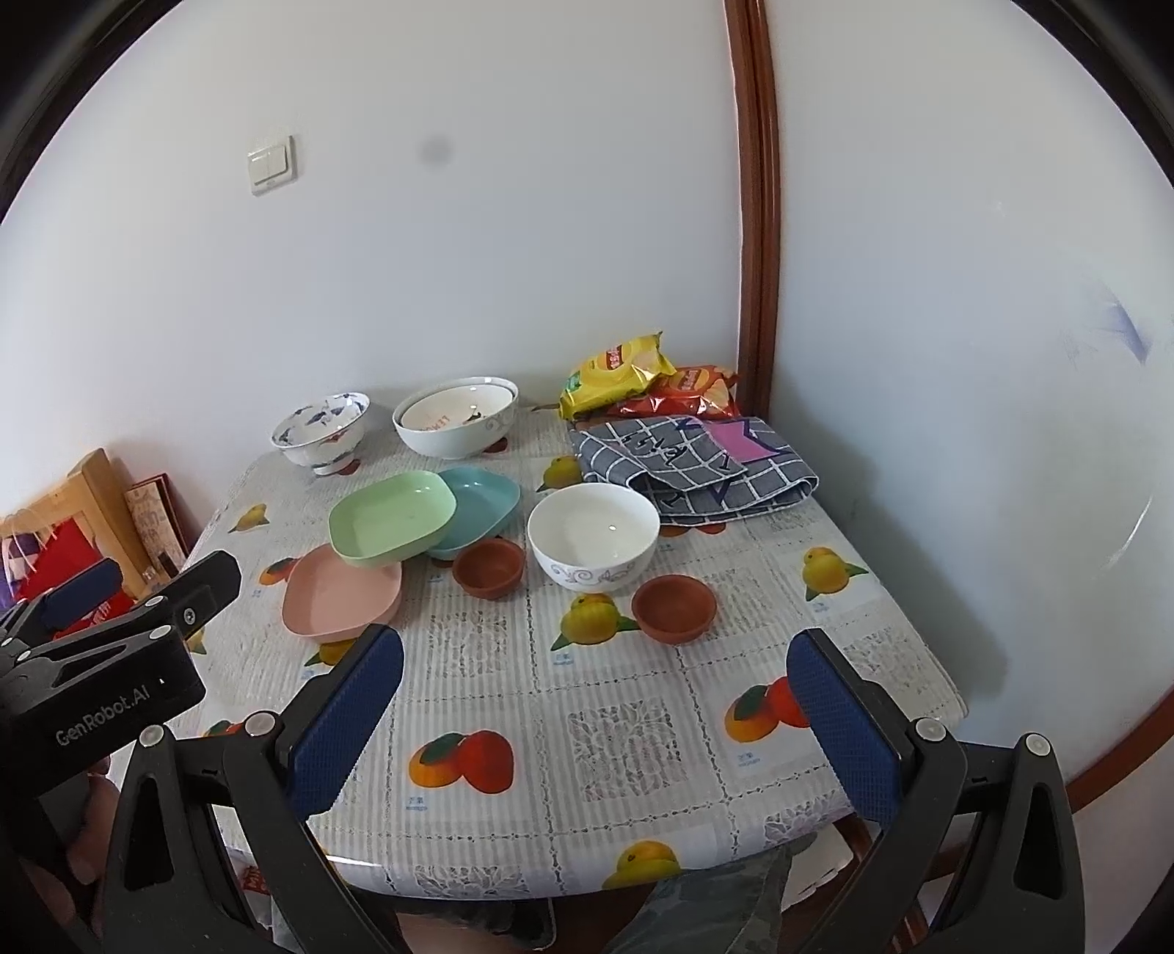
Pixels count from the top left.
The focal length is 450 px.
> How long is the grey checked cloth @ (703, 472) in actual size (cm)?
26.9 centimeters.
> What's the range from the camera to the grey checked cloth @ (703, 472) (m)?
0.535 meters.
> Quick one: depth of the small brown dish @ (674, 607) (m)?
0.390 meters.
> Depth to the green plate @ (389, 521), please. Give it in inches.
19.0 inches.
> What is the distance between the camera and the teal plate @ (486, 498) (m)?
0.552 meters.
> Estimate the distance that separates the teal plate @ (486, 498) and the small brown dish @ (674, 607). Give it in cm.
27.9 centimeters.
